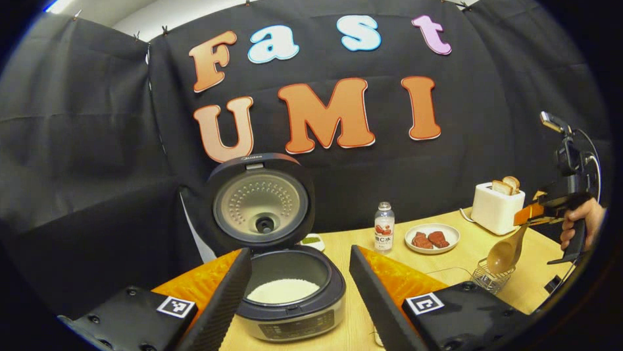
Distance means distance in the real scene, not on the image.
(1) Between pixel x=394, y=288 and pixel x=186, y=22, how far is it? Tell me briefly.
Solution: Just about 1451 millimetres.
(2) Which has more distance from the camera: pixel x=295, y=248 or pixel x=394, y=288? Tell me briefly.
Solution: Pixel x=295, y=248 is the more distant one.
(3) Can you estimate how far pixel x=295, y=248 is from pixel x=299, y=143? Tell me briefly.
Solution: Looks like 494 millimetres.
(4) What's the depth to pixel x=299, y=143? Tell me briefly.
Solution: 830 millimetres, roughly.
